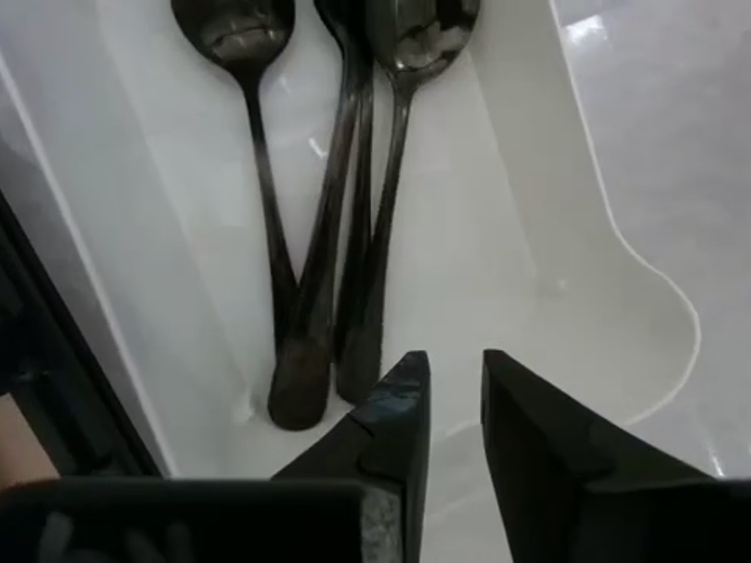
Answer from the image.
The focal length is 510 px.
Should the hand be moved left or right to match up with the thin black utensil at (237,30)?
left
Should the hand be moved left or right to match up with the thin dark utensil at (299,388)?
left
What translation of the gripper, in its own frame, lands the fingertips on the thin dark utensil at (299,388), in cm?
4.8 cm to the left / 4.4 cm down / 6.7 cm forward
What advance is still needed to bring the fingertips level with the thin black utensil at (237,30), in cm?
9.4 cm
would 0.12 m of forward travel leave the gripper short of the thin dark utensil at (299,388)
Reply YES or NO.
NO
